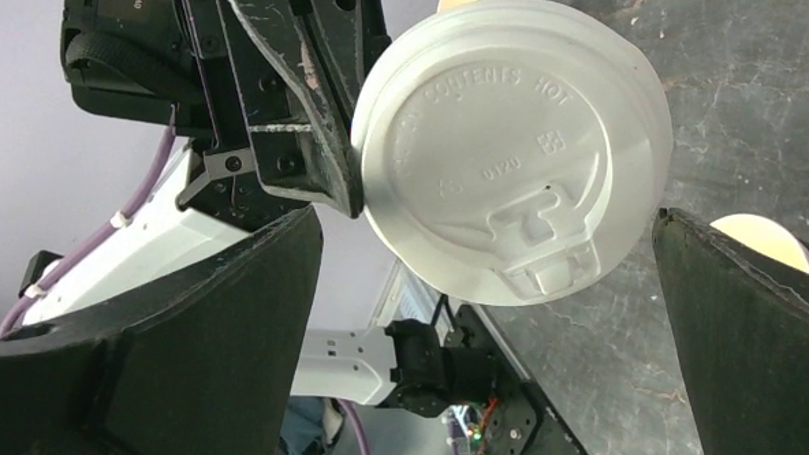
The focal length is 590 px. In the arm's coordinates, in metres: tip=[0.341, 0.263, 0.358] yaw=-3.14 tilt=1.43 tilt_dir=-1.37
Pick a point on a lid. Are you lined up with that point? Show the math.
Lid: at (513, 130)
Where the gripper would land if lowered straight down: (543, 234)
Error right in the image: about 0.010 m, ignoring height (the point only appears left of the landing spot because of the viewpoint)
Error up in the image: about 0.021 m
Image right, in the arm's axes = (cos(yaw), sin(yaw)) = (cos(-3.14), sin(-3.14)) = (-1.000, -0.002)
Image up, in the arm's axes = (-sin(yaw), cos(yaw)) = (0.002, -1.000)
Move = error right * image right + error up * image up = 0.010 * (-1.000, -0.002) + 0.021 * (0.002, -1.000) = (-0.010, -0.021) m
Target = tip + move = (0.341, 0.263) + (-0.010, -0.021) = (0.331, 0.242) m
Length of the move = sqrt((-0.010)^2 + (-0.021)^2) = 0.023 m
Lined up (within 0.02 m)? 0.023 >= 0.02, so no
